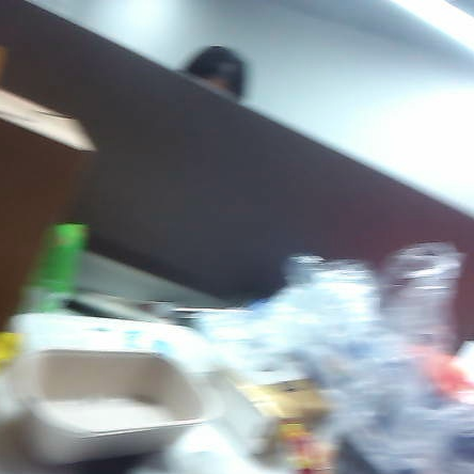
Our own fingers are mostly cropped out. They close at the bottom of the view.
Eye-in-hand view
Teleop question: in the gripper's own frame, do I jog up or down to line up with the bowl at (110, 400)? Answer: down
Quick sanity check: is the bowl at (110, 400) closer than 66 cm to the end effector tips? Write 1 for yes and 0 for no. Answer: 1
